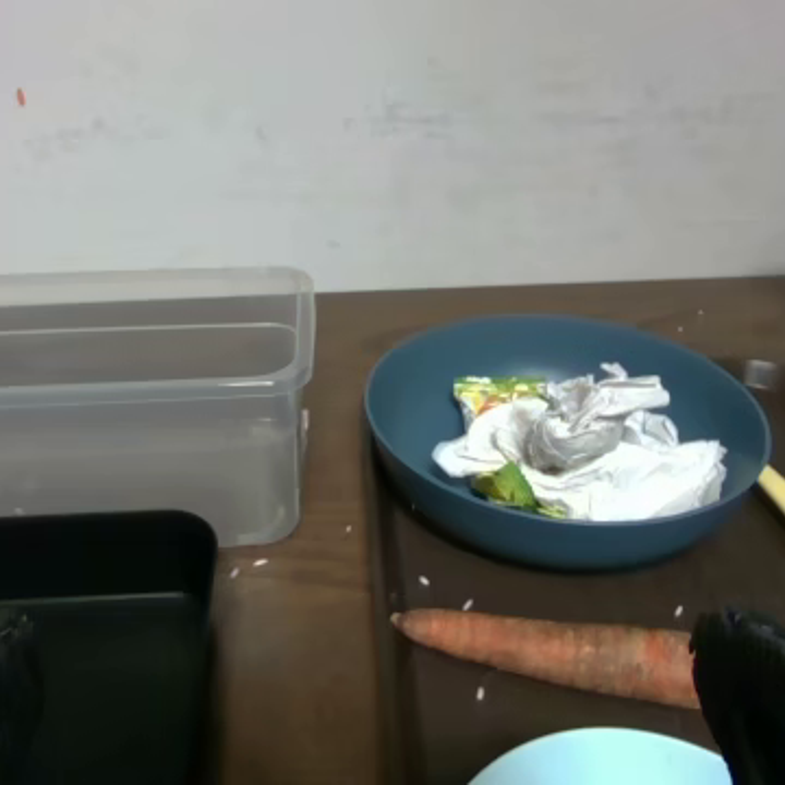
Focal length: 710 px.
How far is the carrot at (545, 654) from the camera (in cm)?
25.6
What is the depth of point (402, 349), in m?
0.416
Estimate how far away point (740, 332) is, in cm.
54.4
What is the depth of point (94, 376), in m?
0.417
